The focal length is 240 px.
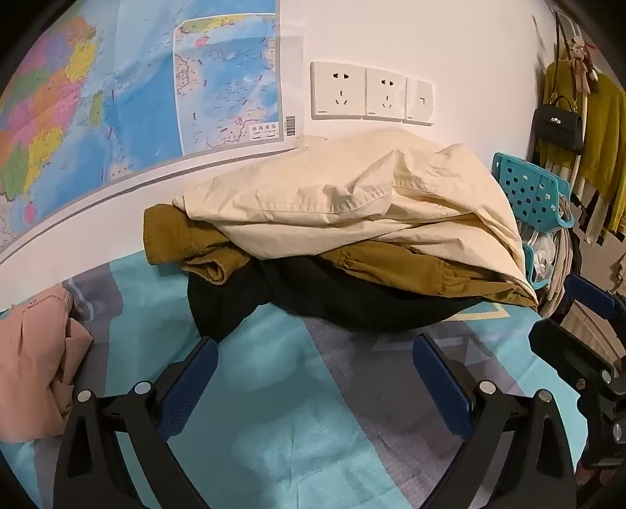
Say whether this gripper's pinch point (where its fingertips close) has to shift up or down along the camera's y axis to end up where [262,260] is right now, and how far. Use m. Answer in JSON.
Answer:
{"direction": "up", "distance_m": 0.040}

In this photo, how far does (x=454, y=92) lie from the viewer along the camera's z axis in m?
0.333

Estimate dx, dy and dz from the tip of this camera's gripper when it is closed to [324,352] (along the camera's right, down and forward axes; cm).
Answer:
(1.2, 4.6, 8.5)

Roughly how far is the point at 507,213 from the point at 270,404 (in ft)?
1.083

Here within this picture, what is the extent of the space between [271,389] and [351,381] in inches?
2.74

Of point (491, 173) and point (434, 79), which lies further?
point (491, 173)

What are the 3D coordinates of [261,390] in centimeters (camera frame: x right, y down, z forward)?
(-4.4, 10.7, 18.5)

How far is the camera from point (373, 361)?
20.5 cm

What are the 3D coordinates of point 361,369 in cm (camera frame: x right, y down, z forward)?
(4.4, 9.2, 20.0)

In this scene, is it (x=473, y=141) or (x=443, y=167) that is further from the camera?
(x=473, y=141)

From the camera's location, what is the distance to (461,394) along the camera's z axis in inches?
2.42

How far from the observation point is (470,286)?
0.226m

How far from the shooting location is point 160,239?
216mm

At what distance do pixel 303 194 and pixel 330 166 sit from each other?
0.213 ft

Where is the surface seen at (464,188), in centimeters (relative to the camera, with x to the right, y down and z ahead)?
(15.4, -7.9, 20.0)

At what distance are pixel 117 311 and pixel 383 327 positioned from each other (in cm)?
33.8

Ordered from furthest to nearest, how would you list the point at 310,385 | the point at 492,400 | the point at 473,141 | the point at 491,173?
the point at 491,173, the point at 473,141, the point at 310,385, the point at 492,400

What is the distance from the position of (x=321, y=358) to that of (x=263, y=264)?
0.365ft

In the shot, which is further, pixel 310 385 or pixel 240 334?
pixel 240 334

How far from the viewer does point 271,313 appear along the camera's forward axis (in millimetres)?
250

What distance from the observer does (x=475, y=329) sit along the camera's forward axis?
0.221m

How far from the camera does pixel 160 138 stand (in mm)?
222

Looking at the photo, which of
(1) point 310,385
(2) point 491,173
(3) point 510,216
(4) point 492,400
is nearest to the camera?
(4) point 492,400

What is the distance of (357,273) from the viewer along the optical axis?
0.789 feet

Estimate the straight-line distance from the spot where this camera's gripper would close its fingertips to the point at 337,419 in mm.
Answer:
96

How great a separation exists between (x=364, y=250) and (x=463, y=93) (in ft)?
1.500

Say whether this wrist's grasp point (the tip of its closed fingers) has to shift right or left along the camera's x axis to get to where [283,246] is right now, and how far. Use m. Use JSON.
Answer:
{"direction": "left", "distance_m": 0.028}
